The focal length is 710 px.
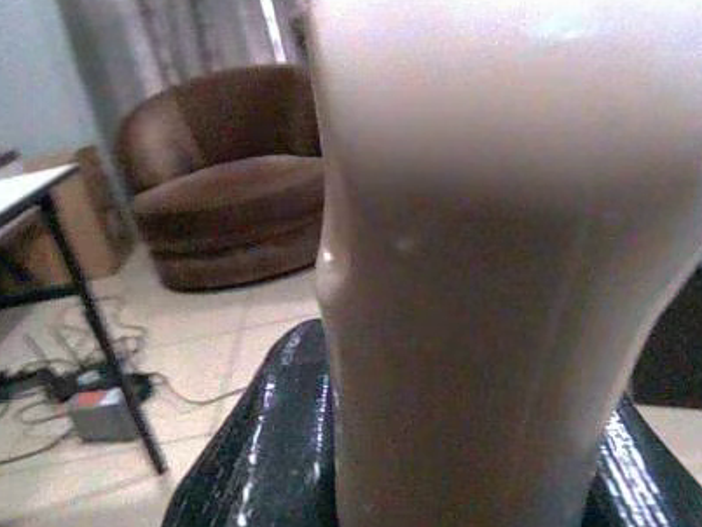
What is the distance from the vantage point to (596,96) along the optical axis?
0.059 metres

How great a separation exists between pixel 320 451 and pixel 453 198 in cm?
2.4

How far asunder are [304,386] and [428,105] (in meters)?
0.028

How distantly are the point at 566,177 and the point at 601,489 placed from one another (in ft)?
0.087

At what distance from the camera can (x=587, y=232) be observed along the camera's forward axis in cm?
6.1

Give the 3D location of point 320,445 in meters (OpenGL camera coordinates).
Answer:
(-0.003, -0.016, -0.061)

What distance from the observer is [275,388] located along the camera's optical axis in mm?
68

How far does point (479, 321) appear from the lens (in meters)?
0.062

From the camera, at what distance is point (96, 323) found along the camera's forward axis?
124.9 centimetres

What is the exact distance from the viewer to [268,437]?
0.061 m

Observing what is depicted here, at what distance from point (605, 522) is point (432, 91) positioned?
0.124ft

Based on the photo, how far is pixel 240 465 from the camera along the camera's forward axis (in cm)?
6.1

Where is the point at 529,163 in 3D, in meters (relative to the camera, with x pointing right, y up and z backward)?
(0.015, 0.008, -0.058)

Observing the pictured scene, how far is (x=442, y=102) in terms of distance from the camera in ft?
0.191

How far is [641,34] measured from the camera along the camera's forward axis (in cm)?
6.2

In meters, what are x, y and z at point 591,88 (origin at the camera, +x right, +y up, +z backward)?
(0.020, 0.015, -0.059)
